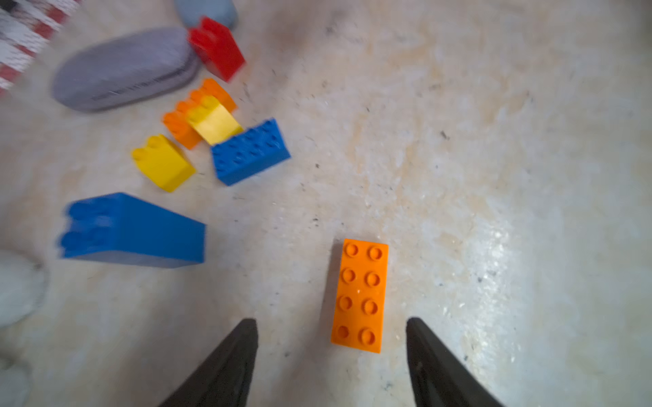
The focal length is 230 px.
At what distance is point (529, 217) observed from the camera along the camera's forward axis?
172 mm

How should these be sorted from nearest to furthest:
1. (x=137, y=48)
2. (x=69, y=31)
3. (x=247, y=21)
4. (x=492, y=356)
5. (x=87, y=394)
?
(x=492, y=356) → (x=87, y=394) → (x=137, y=48) → (x=247, y=21) → (x=69, y=31)

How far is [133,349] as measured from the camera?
0.177 meters

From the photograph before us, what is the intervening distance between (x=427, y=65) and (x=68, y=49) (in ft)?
1.512

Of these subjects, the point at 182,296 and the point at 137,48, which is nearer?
the point at 182,296

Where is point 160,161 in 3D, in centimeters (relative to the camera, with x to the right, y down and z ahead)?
(-15.0, -3.2, 20.3)

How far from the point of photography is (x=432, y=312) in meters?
0.161

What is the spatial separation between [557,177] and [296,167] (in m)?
0.210

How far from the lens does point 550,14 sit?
0.227 metres

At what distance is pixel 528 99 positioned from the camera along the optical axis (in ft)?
0.660

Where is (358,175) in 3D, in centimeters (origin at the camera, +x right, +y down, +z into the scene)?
(2.5, -2.0, 19.8)

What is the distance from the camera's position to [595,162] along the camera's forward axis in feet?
0.585

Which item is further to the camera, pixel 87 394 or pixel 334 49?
pixel 334 49

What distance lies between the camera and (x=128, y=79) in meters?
0.236

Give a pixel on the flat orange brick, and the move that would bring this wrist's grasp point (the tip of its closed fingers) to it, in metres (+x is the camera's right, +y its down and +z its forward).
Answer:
(360,296), offset (0.020, 0.008, 0.054)

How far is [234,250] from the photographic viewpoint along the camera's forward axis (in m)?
0.191

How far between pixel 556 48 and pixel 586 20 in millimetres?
47

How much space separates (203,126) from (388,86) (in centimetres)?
17.6
